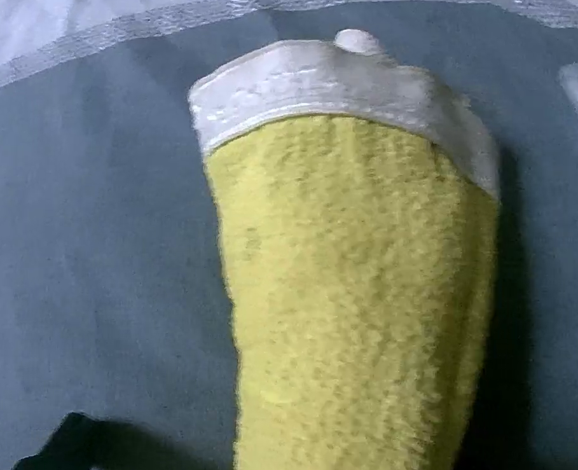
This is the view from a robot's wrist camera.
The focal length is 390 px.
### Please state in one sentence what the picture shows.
The picture shows a yellow, fluffy towel with a white border lying on a blue-grey fabric surface, with a dark object partly visible at the lower left.

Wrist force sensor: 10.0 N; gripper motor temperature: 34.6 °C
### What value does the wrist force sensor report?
It reports 10.0 N.

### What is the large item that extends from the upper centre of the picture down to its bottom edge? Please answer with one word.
Towel

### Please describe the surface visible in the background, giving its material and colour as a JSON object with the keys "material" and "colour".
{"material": "fabric", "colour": "blue-grey"}

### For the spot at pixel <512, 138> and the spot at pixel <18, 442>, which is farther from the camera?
the spot at pixel <512, 138>

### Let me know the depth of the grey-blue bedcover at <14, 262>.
4.9 in

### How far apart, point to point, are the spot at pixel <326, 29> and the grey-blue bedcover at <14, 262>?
6.4 in

